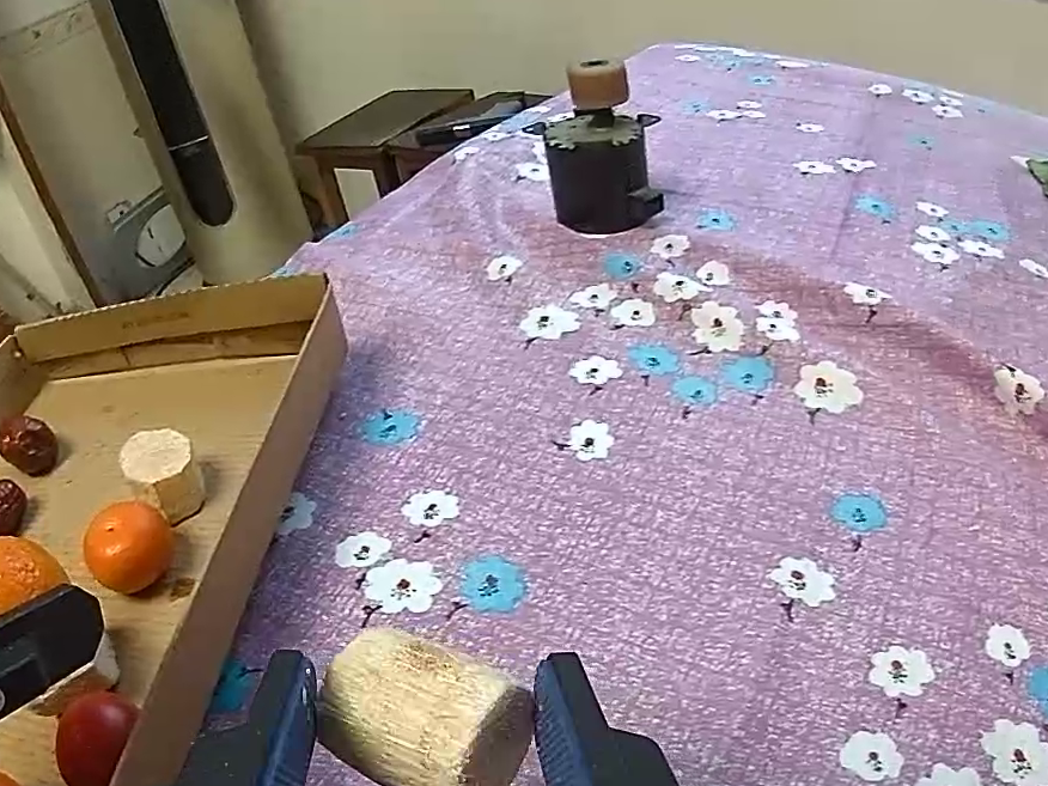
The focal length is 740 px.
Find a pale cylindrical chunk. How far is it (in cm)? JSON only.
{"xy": [424, 718], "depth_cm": 11.1}
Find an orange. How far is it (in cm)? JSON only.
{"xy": [132, 541], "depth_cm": 24.1}
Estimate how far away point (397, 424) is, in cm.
30.7
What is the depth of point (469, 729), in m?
0.11
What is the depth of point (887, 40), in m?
0.90
